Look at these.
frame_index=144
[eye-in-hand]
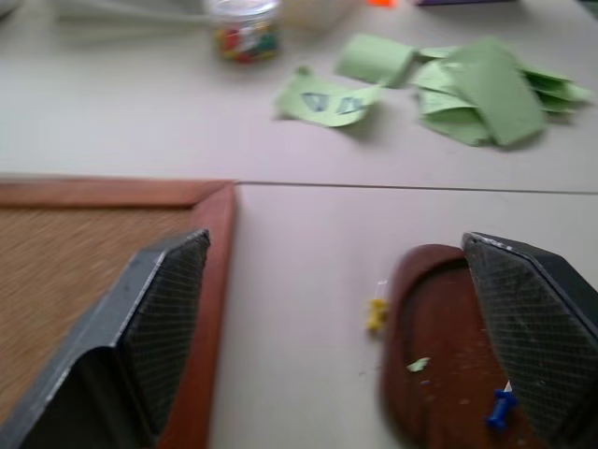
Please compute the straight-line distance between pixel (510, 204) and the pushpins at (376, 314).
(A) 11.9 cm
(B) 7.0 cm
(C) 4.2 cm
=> A
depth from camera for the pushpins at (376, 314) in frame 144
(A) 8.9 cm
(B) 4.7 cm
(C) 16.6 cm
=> C
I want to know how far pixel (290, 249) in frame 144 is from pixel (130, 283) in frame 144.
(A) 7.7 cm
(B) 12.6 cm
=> B
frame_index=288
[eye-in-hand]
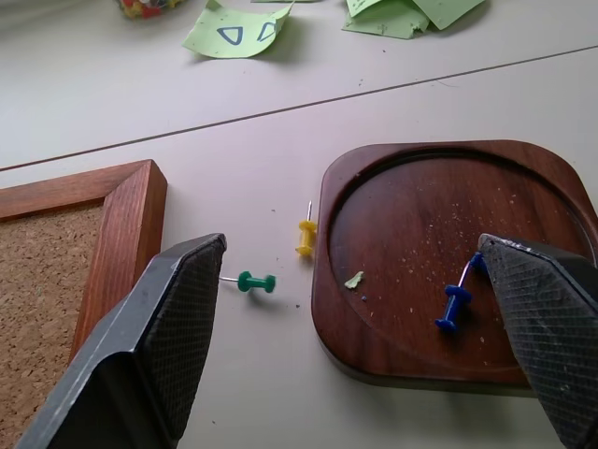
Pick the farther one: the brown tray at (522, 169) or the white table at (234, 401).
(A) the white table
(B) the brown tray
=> B
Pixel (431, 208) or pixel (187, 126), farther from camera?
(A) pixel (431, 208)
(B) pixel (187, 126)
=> B
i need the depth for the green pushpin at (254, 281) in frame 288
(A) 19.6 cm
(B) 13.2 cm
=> B
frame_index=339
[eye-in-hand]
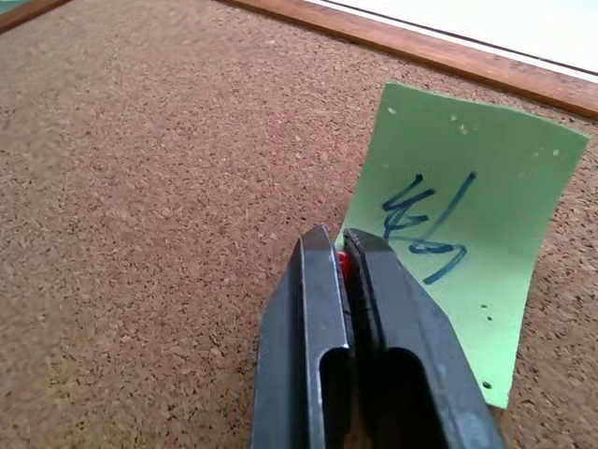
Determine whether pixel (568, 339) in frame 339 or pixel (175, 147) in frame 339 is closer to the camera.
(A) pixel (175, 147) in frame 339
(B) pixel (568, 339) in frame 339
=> B
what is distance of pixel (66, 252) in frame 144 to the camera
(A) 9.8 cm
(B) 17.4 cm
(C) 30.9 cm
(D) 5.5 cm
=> B
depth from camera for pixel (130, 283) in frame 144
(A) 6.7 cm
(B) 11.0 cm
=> A
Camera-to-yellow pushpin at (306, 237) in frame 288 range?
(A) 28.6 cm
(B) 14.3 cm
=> B
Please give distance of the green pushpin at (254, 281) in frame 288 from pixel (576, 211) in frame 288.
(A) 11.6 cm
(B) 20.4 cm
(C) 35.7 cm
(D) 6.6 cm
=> A
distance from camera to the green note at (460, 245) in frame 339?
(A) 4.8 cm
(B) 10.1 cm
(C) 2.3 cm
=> B
